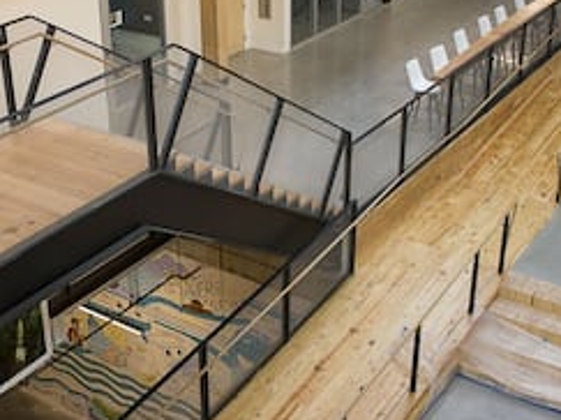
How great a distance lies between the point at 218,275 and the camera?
9.41 meters

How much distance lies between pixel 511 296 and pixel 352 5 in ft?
26.4

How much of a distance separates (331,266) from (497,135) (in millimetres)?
3922

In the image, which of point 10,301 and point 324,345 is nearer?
point 10,301

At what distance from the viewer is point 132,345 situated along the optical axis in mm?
8655

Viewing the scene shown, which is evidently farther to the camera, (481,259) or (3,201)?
(481,259)

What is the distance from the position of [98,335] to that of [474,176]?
4899 mm

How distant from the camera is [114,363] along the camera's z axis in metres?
8.43

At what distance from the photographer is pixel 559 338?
30.1ft

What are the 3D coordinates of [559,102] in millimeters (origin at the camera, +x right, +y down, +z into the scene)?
(3703, -1443, 12789)

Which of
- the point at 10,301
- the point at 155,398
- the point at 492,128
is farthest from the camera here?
the point at 492,128

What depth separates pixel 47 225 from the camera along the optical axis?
5.52m

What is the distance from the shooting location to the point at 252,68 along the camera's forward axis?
13.8 m

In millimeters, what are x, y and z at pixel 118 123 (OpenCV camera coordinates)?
(-1060, -568, 6086)

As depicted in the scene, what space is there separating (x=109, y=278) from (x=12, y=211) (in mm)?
2339

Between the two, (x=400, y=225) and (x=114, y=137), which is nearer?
(x=114, y=137)

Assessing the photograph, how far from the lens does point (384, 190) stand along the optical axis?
997 centimetres

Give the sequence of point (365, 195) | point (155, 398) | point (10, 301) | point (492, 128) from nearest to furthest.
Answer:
point (10, 301) < point (155, 398) < point (365, 195) < point (492, 128)

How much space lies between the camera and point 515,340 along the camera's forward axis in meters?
9.18

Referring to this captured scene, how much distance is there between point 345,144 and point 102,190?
3.62 m

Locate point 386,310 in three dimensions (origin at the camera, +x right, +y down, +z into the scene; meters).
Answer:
(0.97, 0.92, 8.87)

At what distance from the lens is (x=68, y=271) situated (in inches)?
226

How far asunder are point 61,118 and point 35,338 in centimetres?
196
